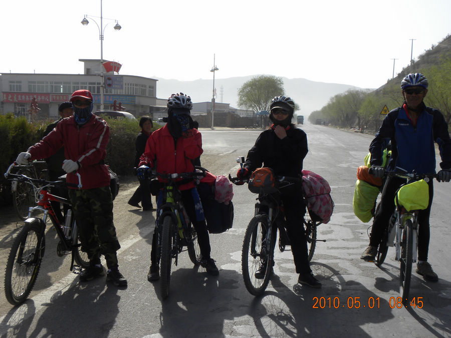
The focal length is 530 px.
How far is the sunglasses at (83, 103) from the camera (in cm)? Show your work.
Endpoints: (72, 102), (91, 102)
Actual size ~ 16.4 cm
Size in pixels = 91 - 72 = 19 px
Distance = focal length * actual size / size in pixels = 530 * 16.4 / 19 = 457.5 cm
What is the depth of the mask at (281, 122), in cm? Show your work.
Endpoints: (269, 117), (292, 118)
Actual size ~ 19.8 cm
Size in pixels = sqrt((292 - 269)**2 + (118 - 117)**2) = 23 px
Distance = focal length * actual size / size in pixels = 530 * 19.8 / 23 = 456.3 cm
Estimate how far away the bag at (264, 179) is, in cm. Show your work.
Endpoints: (248, 181), (275, 181)
Actual size ~ 22.1 cm
Size in pixels = 275 - 248 = 27 px
Distance = focal length * actual size / size in pixels = 530 * 22.1 / 27 = 433.8 cm
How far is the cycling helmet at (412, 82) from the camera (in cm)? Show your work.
Endpoints: (400, 83), (428, 81)
Actual size ~ 22.7 cm
Size in pixels = sqrt((428 - 400)**2 + (83 - 81)**2) = 28 px
Distance = focal length * actual size / size in pixels = 530 * 22.7 / 28 = 429.7 cm
